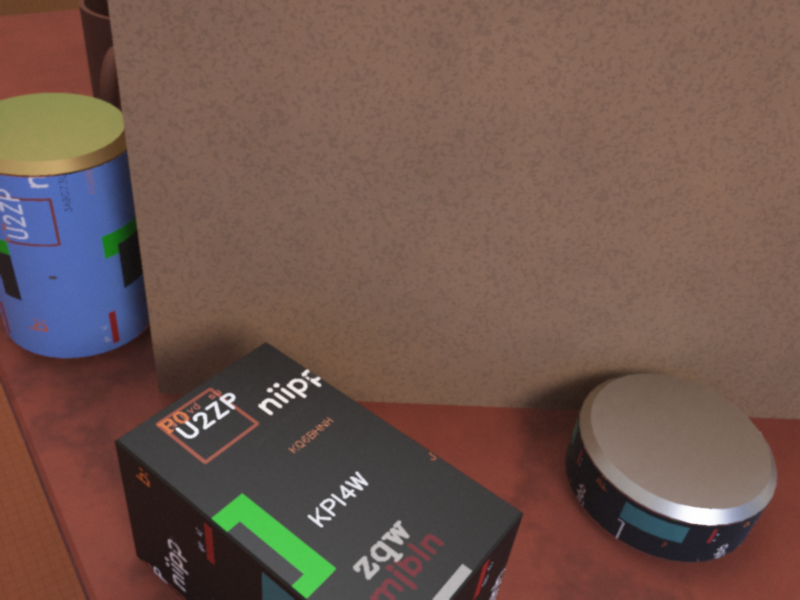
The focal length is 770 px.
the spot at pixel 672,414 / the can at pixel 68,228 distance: 27.7 cm
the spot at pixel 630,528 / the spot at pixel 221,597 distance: 16.6 cm
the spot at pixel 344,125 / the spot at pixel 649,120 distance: 11.5 cm
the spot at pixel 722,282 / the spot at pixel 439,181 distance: 13.8 cm
